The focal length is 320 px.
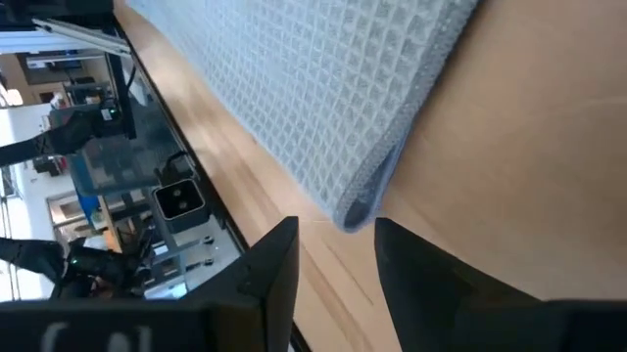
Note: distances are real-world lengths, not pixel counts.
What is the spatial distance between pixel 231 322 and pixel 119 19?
0.66 m

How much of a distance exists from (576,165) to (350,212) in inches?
3.11

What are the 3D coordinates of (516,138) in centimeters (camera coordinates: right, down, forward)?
(5.8, -1.1, 8.9)

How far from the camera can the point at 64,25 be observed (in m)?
0.51

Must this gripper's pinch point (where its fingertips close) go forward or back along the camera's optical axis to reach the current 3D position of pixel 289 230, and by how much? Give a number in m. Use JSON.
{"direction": "back", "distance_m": 0.019}

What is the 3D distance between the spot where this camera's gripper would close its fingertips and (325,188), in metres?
0.04

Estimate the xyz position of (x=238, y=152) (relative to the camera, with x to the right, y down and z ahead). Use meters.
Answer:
(-0.059, -0.020, 0.261)

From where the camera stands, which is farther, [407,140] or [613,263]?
[407,140]

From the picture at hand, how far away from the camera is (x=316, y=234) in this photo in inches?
7.71

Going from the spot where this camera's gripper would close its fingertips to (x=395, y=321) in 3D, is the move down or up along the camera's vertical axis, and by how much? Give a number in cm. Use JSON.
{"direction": "down", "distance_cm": 2.2}

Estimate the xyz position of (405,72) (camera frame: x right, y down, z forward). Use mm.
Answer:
(31, -35, 106)

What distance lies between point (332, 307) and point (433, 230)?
0.365 feet

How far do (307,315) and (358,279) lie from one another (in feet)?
0.30

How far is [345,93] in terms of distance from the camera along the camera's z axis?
0.428ft

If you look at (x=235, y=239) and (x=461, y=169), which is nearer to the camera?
(x=461, y=169)

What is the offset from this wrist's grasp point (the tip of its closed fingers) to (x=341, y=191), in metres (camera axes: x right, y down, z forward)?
(0.002, -0.012, 0.026)

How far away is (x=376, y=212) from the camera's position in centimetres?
14.2

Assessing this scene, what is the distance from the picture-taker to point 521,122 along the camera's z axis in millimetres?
86

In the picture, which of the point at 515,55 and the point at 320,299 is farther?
the point at 320,299

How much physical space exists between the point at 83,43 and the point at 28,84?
378.7cm

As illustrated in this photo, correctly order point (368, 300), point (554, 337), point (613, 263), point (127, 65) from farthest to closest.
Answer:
point (127, 65)
point (368, 300)
point (613, 263)
point (554, 337)

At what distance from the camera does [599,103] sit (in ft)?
0.24

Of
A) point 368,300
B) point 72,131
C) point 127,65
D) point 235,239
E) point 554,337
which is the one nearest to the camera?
point 554,337

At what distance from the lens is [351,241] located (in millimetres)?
167

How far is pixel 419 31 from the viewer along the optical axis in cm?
9.7

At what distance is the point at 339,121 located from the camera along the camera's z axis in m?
0.14

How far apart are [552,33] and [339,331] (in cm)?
19.5
